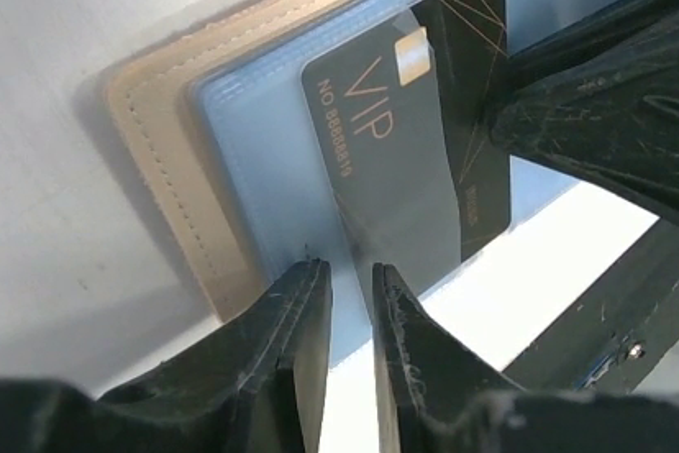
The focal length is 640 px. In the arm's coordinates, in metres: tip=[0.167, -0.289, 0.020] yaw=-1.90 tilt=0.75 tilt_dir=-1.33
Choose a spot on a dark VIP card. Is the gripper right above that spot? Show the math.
Dark VIP card: pixel (419, 178)
Where the gripper would land: (331, 257)
Offset right in the picture ≈ 0.026 m
Offset up in the picture ≈ 0.014 m
Picture right, in the arm's axes = (cos(yaw), sin(yaw)) = (cos(-1.90), sin(-1.90)) = (-0.323, -0.946)
Picture up, in the arm's axes = (-sin(yaw), cos(yaw)) = (0.946, -0.323)
Move = offset right × picture right + offset up × picture up = 0.026 × (-0.323, -0.946) + 0.014 × (0.946, -0.323) = (0.005, -0.029) m
Target = tip + move = (0.167, -0.289) + (0.005, -0.029) = (0.172, -0.318) m
Distance to move = √(0.005² + (-0.029)²) = 0.029 m
Lined up (within 0.02 m)? 0.029 ≥ 0.02, so no
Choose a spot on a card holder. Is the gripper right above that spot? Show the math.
Card holder: pixel (159, 128)
Where the gripper would land: (331, 257)
Offset right in the picture ≈ -0.034 m
Offset up in the picture ≈ 0.040 m
Picture right, in the arm's axes = (cos(yaw), sin(yaw)) = (cos(-1.90), sin(-1.90)) = (-0.323, -0.946)
Picture up, in the arm's axes = (-sin(yaw), cos(yaw)) = (0.946, -0.323)
Move = offset right × picture right + offset up × picture up = -0.034 × (-0.323, -0.946) + 0.040 × (0.946, -0.323) = (0.049, 0.019) m
Target = tip + move = (0.167, -0.289) + (0.049, 0.019) = (0.216, -0.270) m
Distance to move = √(0.049² + 0.019²) = 0.053 m
Lined up (within 0.02 m)? 0.053 ≥ 0.02, so no
